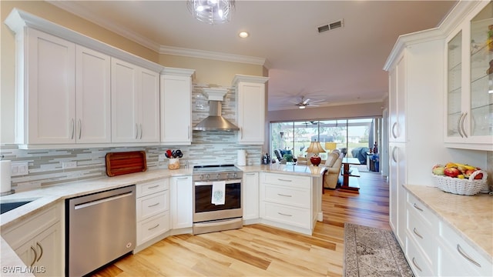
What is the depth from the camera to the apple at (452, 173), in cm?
165.8
